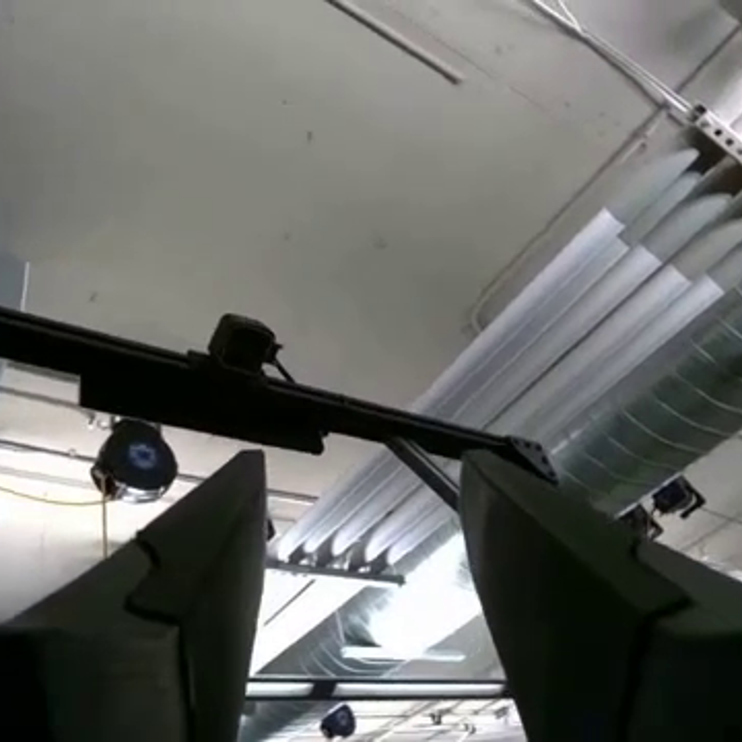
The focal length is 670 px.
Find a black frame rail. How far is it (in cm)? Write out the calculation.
Position in the image: (157, 384)
Edge pixels: (87, 406), (106, 334)
Apparent span = sqrt((106 - 87)**2 + (406 - 334)**2) = 74 px
Real span ~ 6.6 cm
Distance = focal length * real span / apparent span = 670 * 6.6 / 74 = 59.8 cm
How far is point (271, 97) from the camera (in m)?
1.865
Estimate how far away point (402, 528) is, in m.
2.714
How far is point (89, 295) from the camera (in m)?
2.198
